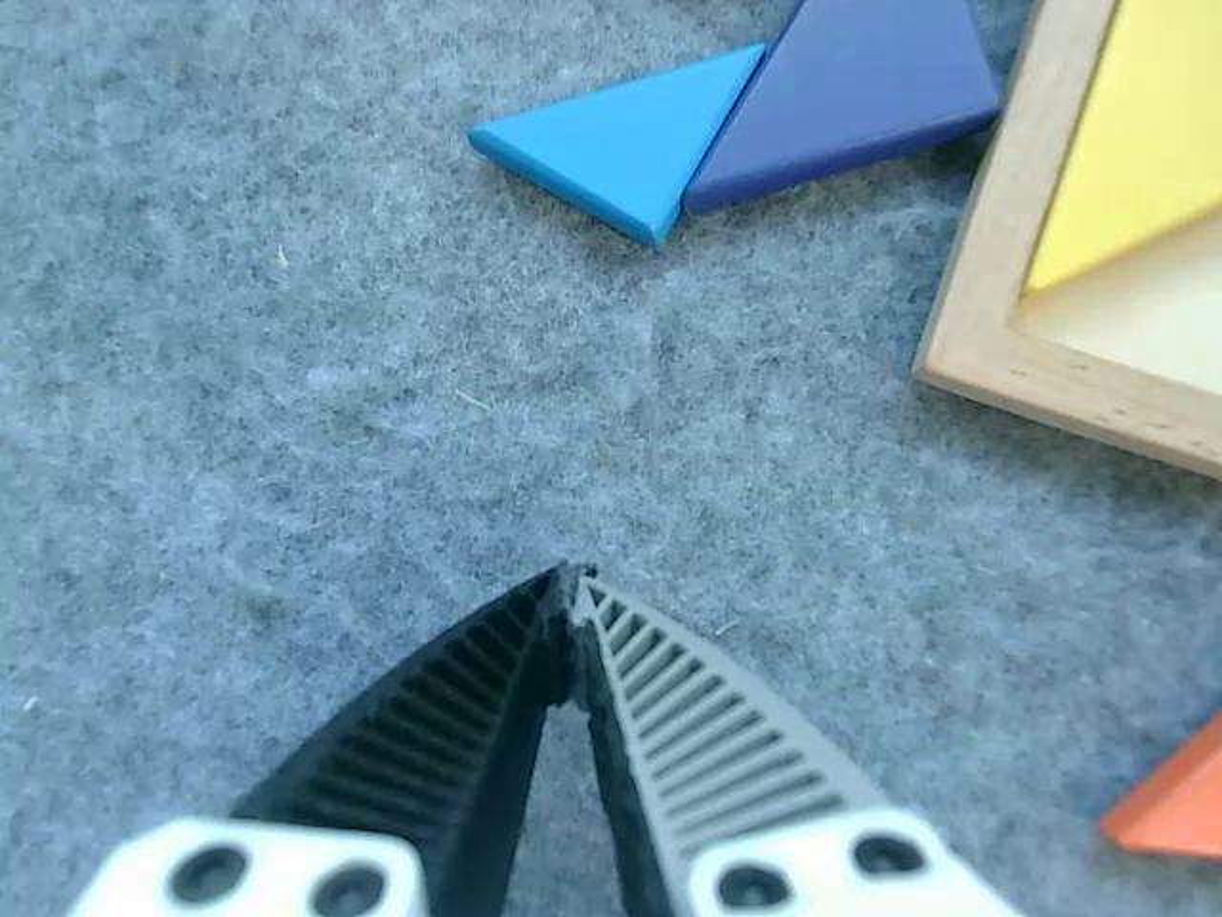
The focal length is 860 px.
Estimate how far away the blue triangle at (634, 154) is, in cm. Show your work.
Real size ≈ 2.4 cm
Opposite edges: (615, 86), (660, 242)
Size in pixels = sqrt((660 - 615)^2 + (242 - 86)^2) = 162 px
Distance from the camera = focal length * real size / size in pixels = 860 * 2.4 / 162 = 12.7 cm
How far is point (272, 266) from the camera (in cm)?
14.2
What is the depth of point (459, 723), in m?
0.097
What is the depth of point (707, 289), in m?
0.133
